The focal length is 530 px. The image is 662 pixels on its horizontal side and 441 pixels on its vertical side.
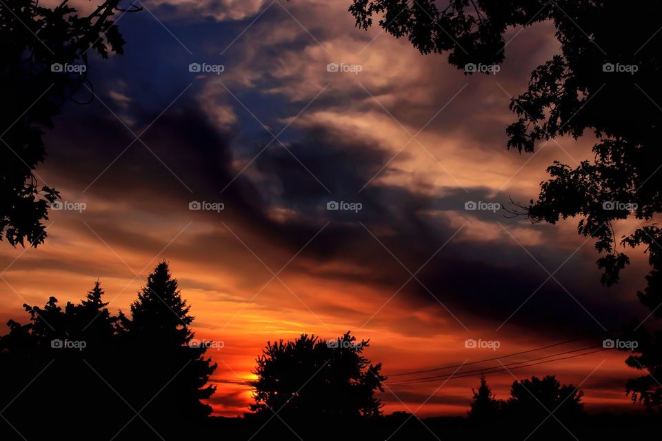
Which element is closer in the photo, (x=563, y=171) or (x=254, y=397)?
(x=563, y=171)

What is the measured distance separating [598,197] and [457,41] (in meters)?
6.06

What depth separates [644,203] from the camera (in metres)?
15.0

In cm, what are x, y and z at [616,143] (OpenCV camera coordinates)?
(813, -220, 1520)

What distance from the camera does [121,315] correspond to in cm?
4825

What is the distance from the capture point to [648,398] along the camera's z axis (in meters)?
45.2

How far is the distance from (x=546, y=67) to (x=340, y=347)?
3405 cm

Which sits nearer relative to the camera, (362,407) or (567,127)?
(567,127)

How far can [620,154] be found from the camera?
15.2 metres

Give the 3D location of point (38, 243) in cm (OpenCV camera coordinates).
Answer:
(-399, 31, 729)

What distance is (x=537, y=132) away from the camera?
15844mm

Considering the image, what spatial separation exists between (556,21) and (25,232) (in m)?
13.9

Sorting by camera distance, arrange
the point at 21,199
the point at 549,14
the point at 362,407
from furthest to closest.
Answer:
the point at 362,407, the point at 549,14, the point at 21,199

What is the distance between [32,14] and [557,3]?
1288 cm

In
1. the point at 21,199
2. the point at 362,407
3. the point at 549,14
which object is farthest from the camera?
the point at 362,407

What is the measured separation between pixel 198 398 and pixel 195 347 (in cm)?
468

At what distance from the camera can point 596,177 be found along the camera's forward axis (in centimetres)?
1552

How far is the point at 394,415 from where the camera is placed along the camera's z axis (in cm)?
1170

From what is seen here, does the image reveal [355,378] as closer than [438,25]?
No

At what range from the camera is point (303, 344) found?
4653 centimetres

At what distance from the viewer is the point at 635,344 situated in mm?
38031

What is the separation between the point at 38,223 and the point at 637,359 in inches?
2381

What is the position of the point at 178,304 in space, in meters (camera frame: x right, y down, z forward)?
(-13.91, 7.66, 48.69)
